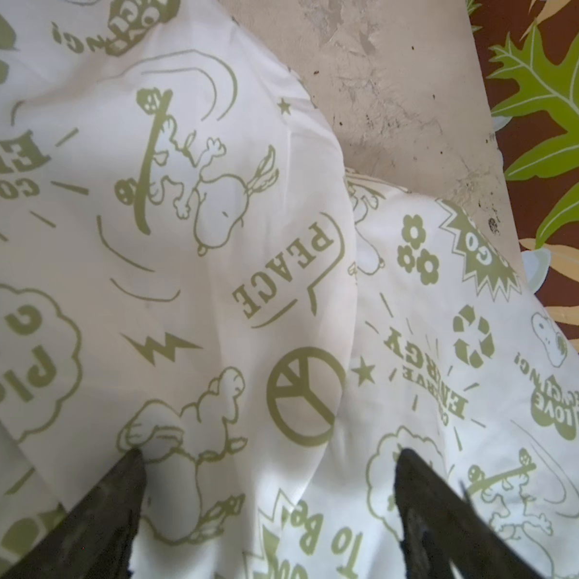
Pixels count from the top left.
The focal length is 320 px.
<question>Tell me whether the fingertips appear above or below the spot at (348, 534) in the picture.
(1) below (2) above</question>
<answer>2</answer>
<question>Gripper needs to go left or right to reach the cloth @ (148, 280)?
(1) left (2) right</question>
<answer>1</answer>
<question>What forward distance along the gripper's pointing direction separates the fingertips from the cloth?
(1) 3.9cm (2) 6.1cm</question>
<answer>1</answer>
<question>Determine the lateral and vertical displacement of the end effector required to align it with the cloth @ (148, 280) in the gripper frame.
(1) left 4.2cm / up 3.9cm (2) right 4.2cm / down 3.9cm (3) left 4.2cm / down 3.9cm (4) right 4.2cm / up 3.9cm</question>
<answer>1</answer>
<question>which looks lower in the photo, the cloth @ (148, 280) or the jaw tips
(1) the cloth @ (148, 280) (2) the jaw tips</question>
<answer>2</answer>
